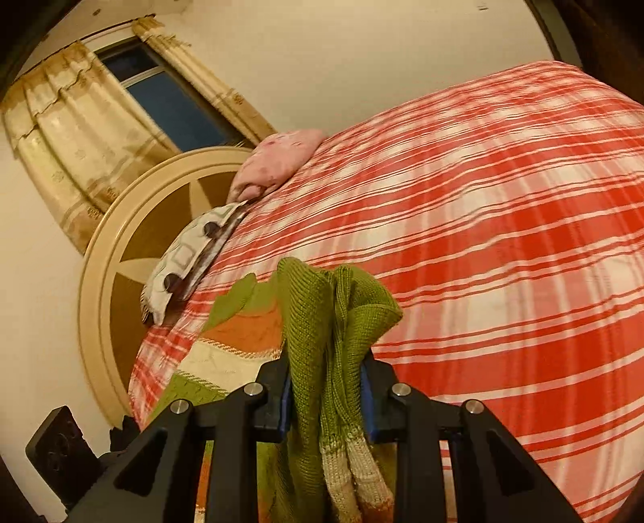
The camera sees the spot at pixel 431,162 at a depth of 42.1 centimetres.
Between the spot at pixel 469,200 and the spot at pixel 362,471, the one more in the foreground is the spot at pixel 362,471.
Relative to the camera, the spot at pixel 493,307 sits at a depth of 19.2 centimetres.
Comparing the spot at pixel 321,221 and the spot at pixel 271,91, the more distant object is the spot at pixel 271,91.
The camera is separated from the spot at pixel 212,113 by 134.0 centimetres.
